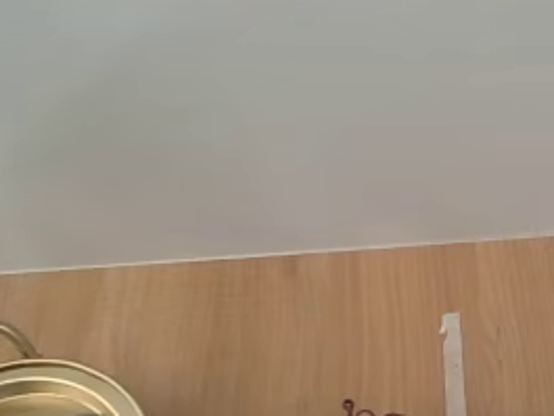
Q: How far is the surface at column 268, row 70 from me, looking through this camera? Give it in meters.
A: 0.455 metres
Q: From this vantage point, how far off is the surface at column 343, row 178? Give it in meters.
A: 0.522 metres
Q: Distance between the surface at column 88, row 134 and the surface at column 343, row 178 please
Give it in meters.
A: 0.155 metres
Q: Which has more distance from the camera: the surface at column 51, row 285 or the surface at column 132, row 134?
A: The surface at column 51, row 285
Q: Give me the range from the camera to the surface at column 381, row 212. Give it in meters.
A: 0.546 metres
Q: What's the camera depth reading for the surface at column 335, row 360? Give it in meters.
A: 0.527 metres
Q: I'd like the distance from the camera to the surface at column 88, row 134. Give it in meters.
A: 0.512 metres
